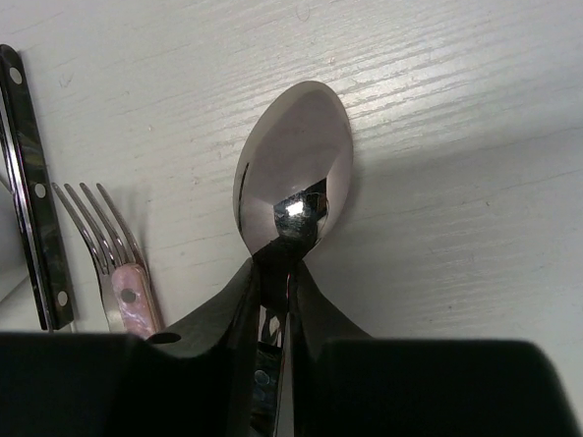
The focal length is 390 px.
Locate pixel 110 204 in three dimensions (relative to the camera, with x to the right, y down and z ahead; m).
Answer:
(-0.074, -0.006, 0.157)

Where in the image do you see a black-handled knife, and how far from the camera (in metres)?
[29, 187], 0.154 metres

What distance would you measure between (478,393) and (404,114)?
11.8cm

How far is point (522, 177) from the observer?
0.131m

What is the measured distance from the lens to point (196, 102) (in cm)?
14.7

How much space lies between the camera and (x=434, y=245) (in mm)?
140

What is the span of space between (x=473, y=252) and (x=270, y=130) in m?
0.085

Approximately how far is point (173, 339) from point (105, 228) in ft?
0.334

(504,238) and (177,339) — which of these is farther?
(504,238)

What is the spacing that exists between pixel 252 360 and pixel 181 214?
7.3cm

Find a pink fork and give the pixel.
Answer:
[118,275]

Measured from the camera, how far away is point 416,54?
13.2 centimetres

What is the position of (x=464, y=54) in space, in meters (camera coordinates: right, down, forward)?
(0.058, -0.055, 0.129)

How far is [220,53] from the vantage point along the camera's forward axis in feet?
0.469

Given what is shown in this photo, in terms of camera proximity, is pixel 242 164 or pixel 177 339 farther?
pixel 242 164

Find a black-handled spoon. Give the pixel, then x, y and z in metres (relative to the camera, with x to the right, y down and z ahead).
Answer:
(293, 172), at (0.001, -0.016, 0.131)

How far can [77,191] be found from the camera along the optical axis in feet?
0.529

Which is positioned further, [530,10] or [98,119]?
[98,119]

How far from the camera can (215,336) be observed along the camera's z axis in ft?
0.251

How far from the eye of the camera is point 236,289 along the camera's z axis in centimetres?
11.0
